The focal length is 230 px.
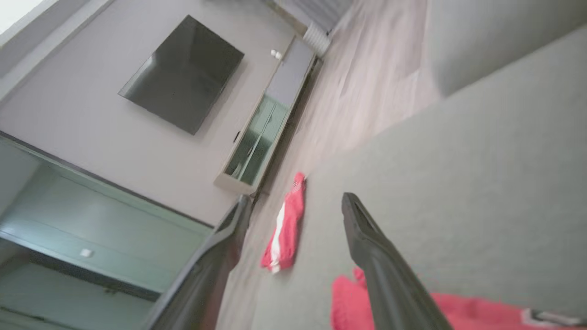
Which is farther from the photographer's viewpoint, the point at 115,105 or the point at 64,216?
the point at 64,216

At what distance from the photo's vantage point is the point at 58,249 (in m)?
2.315

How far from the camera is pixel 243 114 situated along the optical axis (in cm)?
266.3

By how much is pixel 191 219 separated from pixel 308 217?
199.3 cm

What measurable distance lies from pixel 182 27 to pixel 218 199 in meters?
1.918

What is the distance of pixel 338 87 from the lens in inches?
77.21

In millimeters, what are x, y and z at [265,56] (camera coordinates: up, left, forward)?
(1684, 367, 2981)

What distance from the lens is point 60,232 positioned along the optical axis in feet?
7.701

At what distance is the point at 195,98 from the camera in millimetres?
2339

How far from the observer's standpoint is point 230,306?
1.725 m

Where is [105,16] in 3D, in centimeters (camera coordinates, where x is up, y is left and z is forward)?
(167.0, 187.4, 213.9)

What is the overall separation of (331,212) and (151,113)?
94.83 inches

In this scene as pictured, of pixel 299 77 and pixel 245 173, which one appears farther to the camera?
pixel 299 77

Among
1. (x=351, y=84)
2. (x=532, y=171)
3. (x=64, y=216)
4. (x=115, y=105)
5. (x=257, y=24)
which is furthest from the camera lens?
(x=257, y=24)

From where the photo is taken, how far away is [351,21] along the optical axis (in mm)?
2701

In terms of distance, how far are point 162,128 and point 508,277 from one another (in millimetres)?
2590

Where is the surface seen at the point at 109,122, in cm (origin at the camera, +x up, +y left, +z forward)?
(55.8, 168.2, 201.7)

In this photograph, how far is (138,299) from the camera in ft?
9.299

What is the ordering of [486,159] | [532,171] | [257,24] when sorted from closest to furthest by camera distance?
[532,171]
[486,159]
[257,24]

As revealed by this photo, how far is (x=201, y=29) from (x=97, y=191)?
2.213 metres

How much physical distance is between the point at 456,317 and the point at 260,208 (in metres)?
2.155

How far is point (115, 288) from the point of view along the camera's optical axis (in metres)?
2.736

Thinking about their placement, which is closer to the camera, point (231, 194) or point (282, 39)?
point (231, 194)
